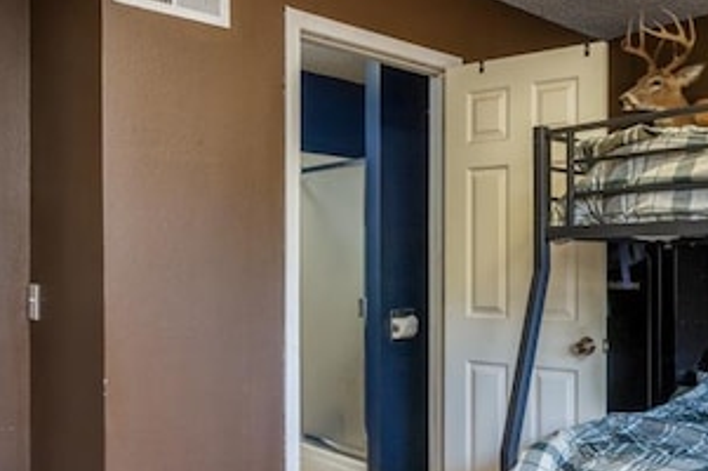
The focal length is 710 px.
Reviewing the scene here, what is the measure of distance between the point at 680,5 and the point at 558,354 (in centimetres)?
180

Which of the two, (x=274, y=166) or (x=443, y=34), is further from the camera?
(x=443, y=34)

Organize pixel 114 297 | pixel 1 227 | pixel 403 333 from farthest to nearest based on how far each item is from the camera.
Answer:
pixel 403 333, pixel 1 227, pixel 114 297

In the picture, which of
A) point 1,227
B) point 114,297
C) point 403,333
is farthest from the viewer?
point 403,333

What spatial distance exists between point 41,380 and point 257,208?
0.99m

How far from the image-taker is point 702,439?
2.07 meters

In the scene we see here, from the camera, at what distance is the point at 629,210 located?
2.03 metres

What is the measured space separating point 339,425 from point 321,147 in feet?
5.68

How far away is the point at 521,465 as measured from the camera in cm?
196

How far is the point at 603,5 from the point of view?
327 centimetres

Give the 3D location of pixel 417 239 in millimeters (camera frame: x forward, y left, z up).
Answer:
(3958, -372, -23)

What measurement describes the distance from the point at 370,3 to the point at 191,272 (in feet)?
4.13

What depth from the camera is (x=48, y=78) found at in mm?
2737

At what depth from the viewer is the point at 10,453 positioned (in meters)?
2.86

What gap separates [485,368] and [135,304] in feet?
4.46

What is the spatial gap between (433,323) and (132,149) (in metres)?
1.48

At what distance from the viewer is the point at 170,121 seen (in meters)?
2.40

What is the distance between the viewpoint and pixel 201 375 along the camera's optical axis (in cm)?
242

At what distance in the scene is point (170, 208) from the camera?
239 cm

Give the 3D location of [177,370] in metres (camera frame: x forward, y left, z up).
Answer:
(2.37, 0.53, -0.43)

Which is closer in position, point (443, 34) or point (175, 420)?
point (175, 420)

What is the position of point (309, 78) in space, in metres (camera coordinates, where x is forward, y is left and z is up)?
(4.23, 0.22, 0.88)
